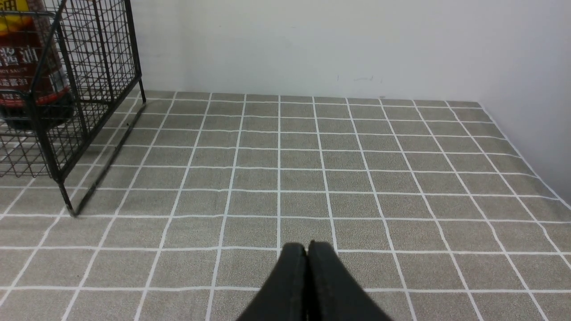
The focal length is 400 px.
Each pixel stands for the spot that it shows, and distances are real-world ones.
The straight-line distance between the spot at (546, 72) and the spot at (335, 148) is 33 cm.
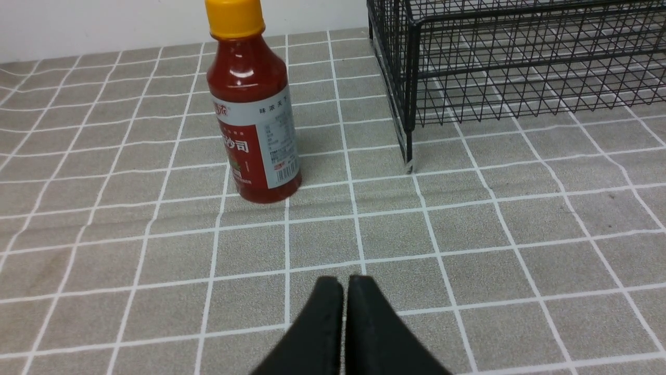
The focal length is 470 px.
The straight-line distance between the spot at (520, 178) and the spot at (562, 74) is 17 cm.
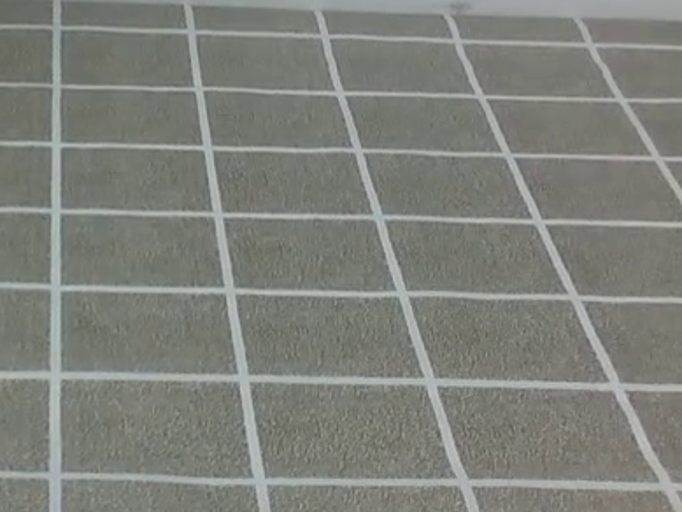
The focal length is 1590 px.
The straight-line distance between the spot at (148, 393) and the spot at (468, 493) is 8 cm.
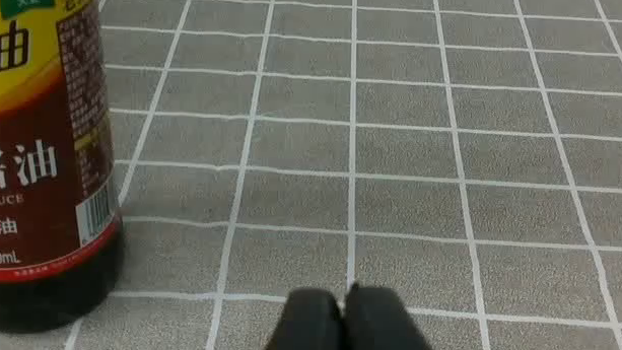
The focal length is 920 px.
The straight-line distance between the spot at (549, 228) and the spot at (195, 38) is 22 cm.
